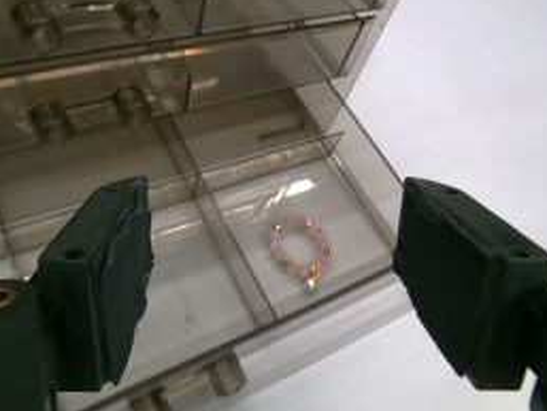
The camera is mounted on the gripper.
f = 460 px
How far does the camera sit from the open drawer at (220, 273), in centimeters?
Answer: 17.9 centimeters.
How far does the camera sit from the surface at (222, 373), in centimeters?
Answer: 14.1 centimeters.
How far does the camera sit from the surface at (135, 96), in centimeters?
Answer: 14.4 centimeters.
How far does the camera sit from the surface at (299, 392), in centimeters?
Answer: 16.3 centimeters.
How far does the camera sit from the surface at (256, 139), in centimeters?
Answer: 22.0 centimeters.
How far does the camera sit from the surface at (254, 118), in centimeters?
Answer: 22.8 centimeters.
